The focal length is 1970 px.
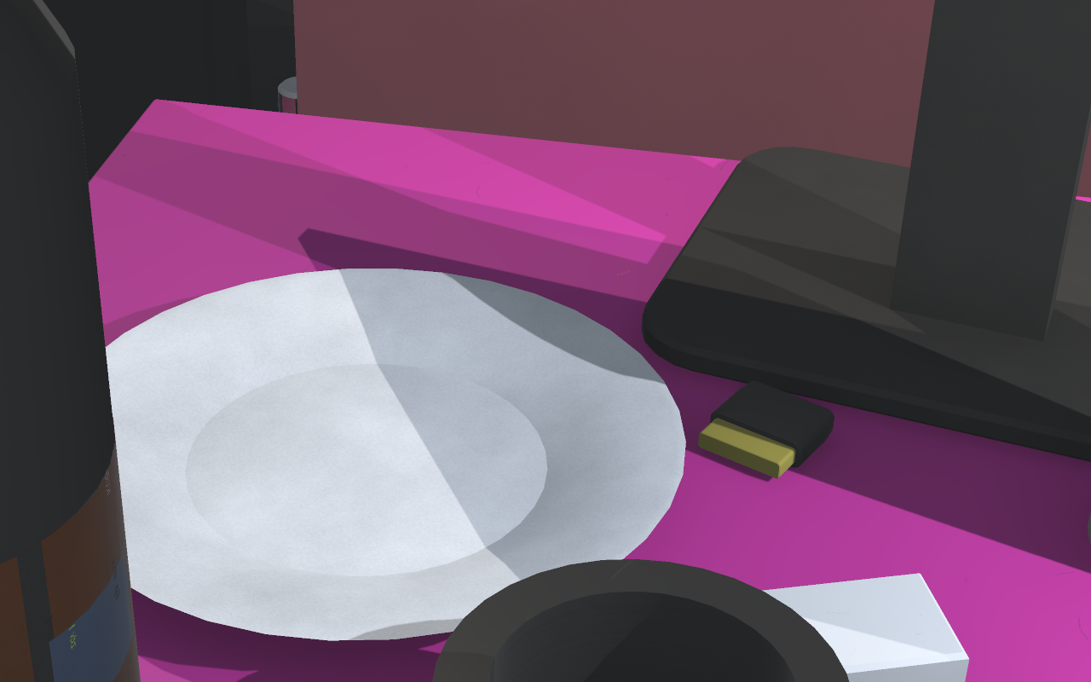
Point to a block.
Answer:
(882,628)

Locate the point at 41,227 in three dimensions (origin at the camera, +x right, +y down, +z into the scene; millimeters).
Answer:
(-83, -19, 323)

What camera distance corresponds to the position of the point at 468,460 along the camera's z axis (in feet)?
2.065

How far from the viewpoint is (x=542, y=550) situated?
1.905 feet

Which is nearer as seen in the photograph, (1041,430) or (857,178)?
(1041,430)

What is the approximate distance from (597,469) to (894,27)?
0.506 m

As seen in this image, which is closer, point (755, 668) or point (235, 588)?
point (755, 668)

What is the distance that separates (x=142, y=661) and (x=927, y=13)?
25.12 inches

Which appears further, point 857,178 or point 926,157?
point 857,178

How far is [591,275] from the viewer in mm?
739

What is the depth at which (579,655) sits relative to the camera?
1.693 ft

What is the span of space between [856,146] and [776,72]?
0.062 metres

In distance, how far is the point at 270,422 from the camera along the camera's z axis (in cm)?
64.4

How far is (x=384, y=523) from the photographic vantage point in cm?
60.0

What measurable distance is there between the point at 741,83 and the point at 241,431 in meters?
0.514

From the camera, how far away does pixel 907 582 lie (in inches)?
21.83

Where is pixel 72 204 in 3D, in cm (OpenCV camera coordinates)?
(-8.0, -2.3, 33.3)

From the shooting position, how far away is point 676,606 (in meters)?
0.509
